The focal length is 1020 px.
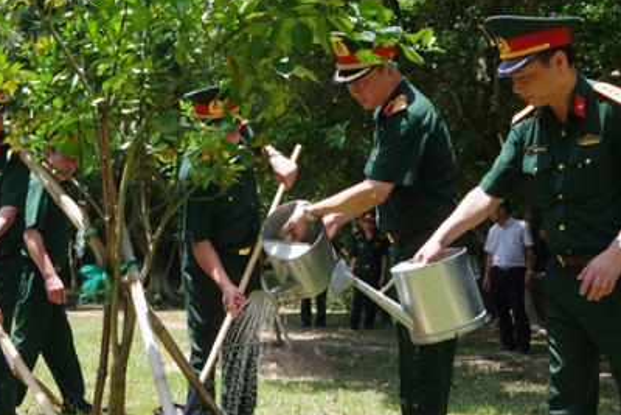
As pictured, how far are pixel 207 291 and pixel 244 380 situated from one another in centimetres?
54

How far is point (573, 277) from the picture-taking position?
421cm

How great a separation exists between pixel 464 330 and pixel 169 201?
4.45 feet

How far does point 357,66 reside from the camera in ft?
15.1

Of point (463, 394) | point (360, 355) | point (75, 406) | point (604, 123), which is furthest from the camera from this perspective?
point (360, 355)

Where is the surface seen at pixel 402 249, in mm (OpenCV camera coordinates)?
(437, 203, 4966)

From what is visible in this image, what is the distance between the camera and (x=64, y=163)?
15.6 ft

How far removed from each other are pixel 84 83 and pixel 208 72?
557 millimetres

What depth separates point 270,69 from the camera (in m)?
3.77

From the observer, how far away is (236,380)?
18.7 feet

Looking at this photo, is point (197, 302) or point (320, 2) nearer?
point (320, 2)

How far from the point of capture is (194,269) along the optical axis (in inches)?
227

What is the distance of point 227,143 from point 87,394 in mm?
5160

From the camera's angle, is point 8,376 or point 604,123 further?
point 8,376

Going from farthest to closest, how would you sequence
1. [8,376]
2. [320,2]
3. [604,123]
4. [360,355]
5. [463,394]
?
[360,355] → [463,394] → [8,376] → [604,123] → [320,2]

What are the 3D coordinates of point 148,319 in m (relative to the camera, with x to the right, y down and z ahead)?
(-0.65, 0.45, 4.05)

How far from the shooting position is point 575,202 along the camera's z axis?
421cm

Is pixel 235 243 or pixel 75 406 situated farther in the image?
pixel 75 406

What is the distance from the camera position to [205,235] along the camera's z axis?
5562 millimetres

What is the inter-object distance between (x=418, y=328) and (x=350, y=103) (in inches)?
358

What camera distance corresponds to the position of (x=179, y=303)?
25.4m

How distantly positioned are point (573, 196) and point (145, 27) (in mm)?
1823

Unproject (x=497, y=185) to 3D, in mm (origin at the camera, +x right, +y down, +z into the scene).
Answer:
(798, -90, 4531)
